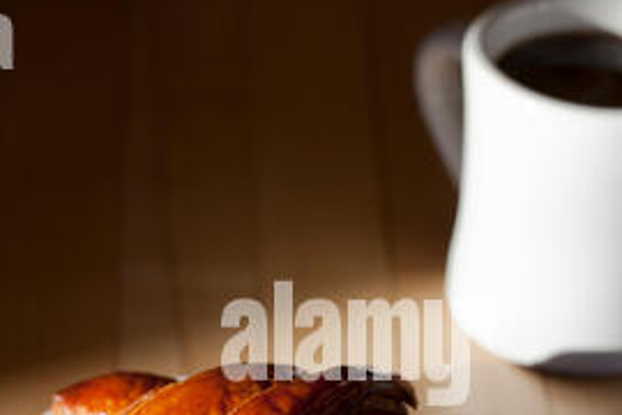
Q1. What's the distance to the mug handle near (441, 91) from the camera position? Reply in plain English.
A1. From the viewpoint of this photo, the mug handle near (441, 91) is 0.812 meters away.

